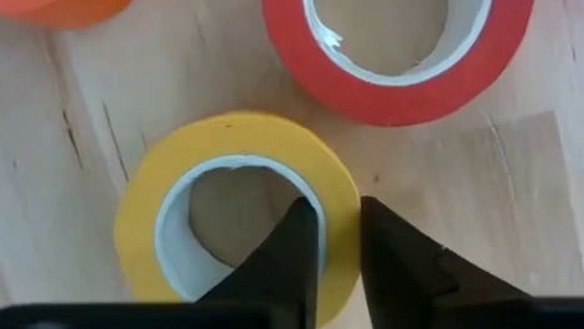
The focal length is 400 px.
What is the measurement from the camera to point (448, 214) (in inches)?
5.05

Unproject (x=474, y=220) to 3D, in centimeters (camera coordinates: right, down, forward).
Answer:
(5.9, 1.8, 12.8)

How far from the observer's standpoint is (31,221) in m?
0.136

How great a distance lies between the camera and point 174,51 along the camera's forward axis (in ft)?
0.397

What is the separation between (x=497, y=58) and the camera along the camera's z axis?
0.310ft

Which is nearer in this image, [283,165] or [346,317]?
[283,165]

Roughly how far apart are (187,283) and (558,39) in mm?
126

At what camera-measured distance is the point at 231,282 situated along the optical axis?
0.064m

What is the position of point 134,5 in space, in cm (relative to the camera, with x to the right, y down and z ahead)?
(-4.6, -4.7, 11.9)

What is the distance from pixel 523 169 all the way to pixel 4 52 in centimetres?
16.3

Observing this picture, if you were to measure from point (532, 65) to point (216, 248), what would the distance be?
111mm

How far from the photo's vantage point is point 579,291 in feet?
0.421

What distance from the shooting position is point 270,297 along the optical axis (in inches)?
2.36

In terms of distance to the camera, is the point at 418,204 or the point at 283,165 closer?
the point at 283,165

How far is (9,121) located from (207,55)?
66mm

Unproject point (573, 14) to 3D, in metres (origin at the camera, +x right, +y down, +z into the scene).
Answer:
(0.081, -0.043, 0.111)

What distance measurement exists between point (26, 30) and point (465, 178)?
0.462 feet

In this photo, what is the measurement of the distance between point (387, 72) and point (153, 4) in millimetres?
72

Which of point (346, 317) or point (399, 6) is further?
point (346, 317)

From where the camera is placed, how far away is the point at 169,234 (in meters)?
0.113

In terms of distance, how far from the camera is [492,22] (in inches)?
3.63
